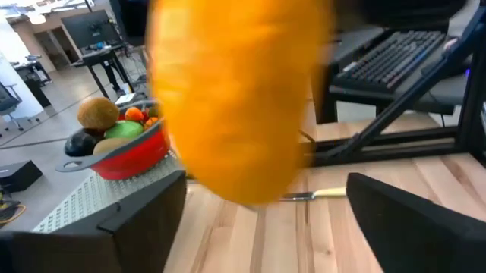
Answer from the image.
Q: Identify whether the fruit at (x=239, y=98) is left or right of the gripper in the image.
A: Left.
